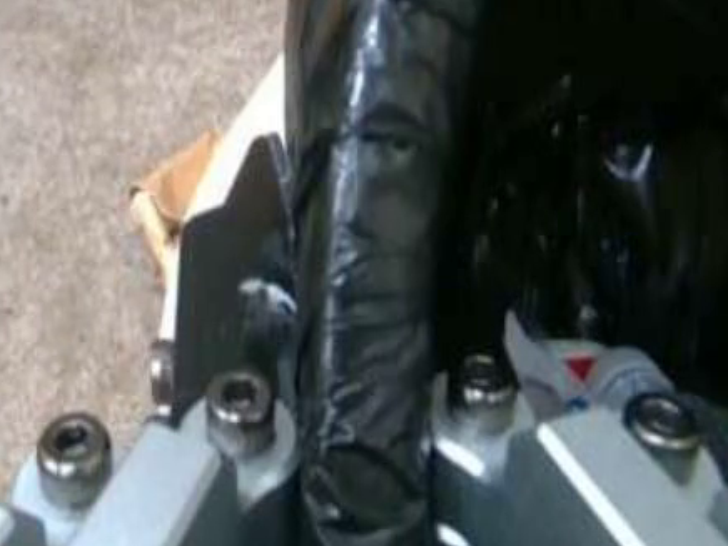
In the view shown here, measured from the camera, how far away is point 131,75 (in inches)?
21.63

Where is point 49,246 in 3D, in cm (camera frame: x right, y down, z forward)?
(-18.9, -1.1, 47.1)

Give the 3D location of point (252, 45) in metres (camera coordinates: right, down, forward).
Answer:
(-0.076, -0.117, 0.557)

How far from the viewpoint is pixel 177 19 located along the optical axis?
57.9 cm

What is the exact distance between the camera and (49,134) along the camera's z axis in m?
0.521

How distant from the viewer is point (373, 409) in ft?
0.326

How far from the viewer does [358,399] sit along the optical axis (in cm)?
9.9

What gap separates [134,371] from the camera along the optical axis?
1.392ft

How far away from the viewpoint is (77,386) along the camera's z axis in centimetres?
42.0

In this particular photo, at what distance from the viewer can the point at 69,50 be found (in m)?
0.564

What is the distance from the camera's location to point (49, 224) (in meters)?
0.480

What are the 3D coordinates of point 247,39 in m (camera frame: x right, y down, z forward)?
(-0.081, -0.122, 0.560)
